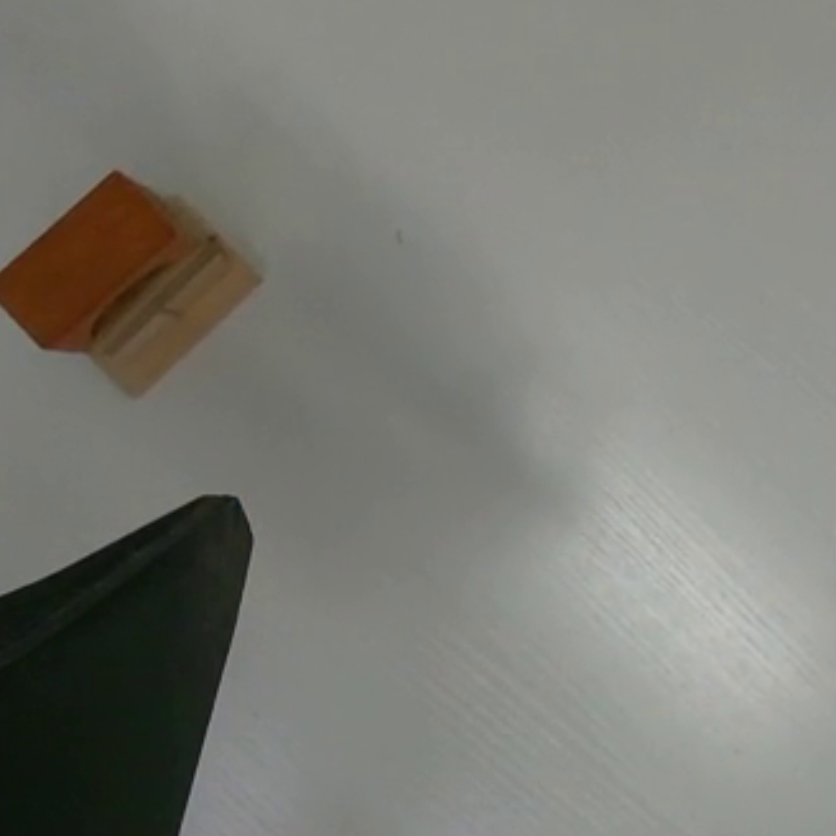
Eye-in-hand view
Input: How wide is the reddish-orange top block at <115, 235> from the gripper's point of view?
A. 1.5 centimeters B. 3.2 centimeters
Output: B
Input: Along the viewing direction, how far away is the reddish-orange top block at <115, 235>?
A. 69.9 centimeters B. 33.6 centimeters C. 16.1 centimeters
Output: B
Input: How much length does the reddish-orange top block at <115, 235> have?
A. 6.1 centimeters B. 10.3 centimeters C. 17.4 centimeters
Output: A
